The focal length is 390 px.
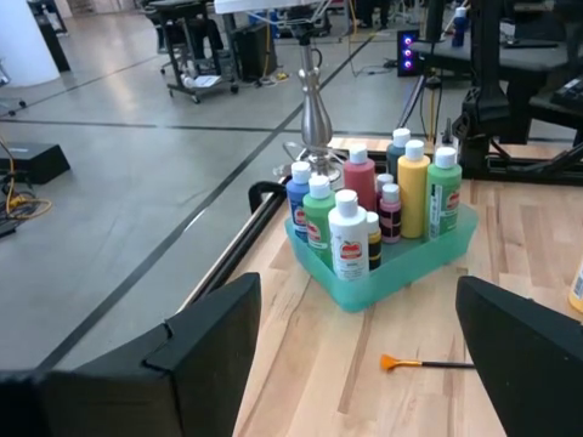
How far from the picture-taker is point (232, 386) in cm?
8.5

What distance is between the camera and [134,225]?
212.9cm

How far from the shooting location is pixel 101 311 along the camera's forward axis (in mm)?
1694

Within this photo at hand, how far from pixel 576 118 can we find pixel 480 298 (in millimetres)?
908

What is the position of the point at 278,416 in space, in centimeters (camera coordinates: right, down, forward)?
(-1.2, 20.0, 39.5)

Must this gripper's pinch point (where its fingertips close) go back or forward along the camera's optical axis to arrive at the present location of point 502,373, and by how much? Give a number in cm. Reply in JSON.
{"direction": "back", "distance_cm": 2.7}

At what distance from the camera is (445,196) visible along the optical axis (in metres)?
0.513

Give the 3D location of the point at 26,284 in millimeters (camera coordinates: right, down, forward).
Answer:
(-1210, 304, 1892)

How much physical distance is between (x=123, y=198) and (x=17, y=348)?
38.06 inches

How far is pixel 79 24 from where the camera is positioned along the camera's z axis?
5.214 m

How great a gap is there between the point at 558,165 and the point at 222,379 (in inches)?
28.45

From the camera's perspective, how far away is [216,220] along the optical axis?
205.7cm

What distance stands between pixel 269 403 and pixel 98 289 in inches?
63.77

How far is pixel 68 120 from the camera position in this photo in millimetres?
3330

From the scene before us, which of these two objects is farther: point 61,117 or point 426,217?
point 61,117

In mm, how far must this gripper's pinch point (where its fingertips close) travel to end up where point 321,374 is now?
349

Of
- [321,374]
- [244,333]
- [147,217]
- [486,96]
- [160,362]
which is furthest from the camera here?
[147,217]

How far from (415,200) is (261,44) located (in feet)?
11.181

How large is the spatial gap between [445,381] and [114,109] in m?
3.595

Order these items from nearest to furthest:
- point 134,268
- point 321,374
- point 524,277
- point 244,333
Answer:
point 244,333, point 321,374, point 524,277, point 134,268

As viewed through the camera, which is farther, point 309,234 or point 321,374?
point 309,234

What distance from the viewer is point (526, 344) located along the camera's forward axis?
72mm

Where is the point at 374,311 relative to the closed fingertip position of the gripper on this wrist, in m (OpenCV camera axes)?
(0.083, 0.094, 0.366)

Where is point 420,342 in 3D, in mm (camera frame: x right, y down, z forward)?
(146, 140, 430)

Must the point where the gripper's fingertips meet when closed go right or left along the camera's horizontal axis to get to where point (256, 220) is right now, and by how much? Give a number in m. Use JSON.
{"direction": "left", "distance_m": 0.074}

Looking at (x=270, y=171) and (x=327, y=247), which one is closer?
(x=327, y=247)

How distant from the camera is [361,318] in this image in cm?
46.9
